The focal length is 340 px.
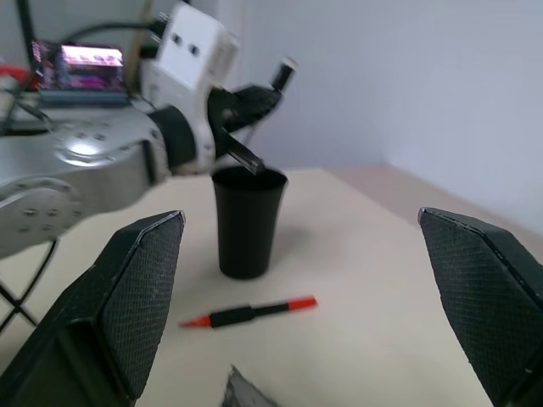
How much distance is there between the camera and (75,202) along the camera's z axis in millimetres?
200

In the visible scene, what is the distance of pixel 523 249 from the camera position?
0.227 ft

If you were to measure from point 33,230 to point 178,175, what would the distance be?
0.340ft

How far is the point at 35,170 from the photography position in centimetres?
18.2

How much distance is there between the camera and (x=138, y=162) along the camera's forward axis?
0.708 ft

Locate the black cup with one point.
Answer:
[248, 220]

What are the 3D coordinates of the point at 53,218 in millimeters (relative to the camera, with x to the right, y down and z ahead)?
(-126, 9, 195)

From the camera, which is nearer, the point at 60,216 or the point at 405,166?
the point at 60,216

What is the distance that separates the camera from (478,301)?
0.237ft

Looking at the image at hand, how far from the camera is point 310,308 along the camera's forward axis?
0.337 m

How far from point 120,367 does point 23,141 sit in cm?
18.9

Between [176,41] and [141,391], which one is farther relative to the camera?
[176,41]

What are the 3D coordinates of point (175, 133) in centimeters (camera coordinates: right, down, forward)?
(-6.4, -4.9, 23.5)

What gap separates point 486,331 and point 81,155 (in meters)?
0.210

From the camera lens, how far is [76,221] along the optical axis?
0.207 metres

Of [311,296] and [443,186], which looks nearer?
[311,296]

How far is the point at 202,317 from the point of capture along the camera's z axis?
0.312 meters

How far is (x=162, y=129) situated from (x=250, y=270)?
0.192 m
